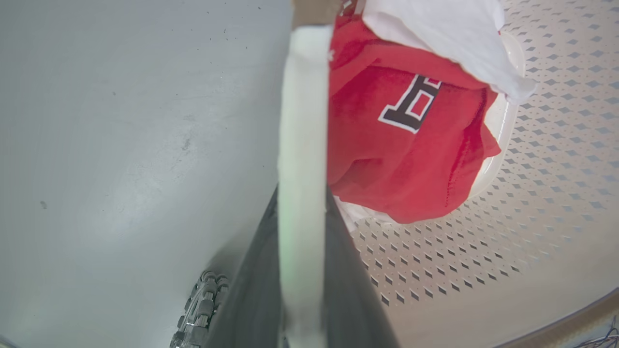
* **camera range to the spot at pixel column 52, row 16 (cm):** 23.7
